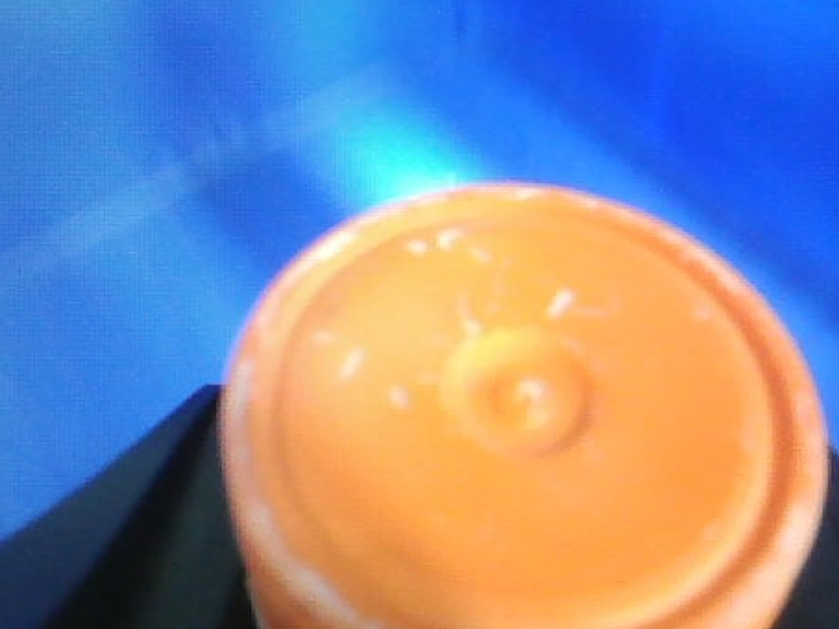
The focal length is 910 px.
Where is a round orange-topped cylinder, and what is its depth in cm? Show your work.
Pixel: (523, 433)
Edges: (222, 424), (821, 424)
Size in pixels = 821 - 222 = 599 px
Physical size ≈ 5.0 cm
Depth = focal length * physical size / size in pixels = 910 * 5.0 / 599 = 7.6 cm
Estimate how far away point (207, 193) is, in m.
0.40
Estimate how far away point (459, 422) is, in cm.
7.6
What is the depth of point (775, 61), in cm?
31.0
